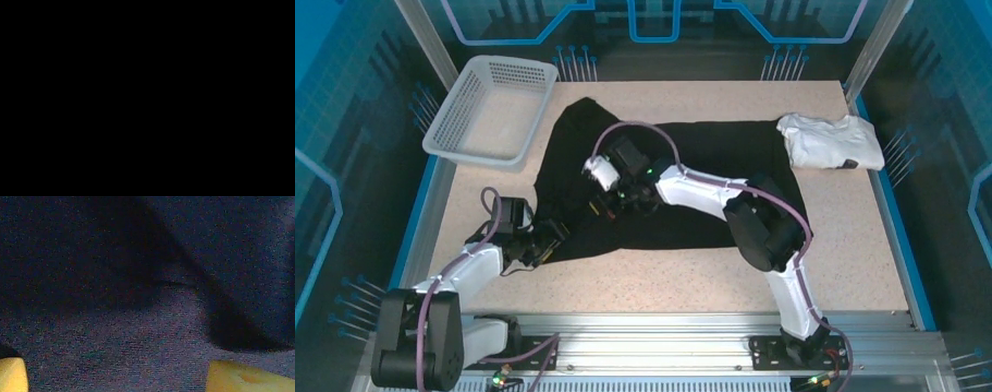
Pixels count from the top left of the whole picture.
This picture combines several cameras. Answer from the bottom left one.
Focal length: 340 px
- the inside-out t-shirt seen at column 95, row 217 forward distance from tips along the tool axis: 1.6 cm
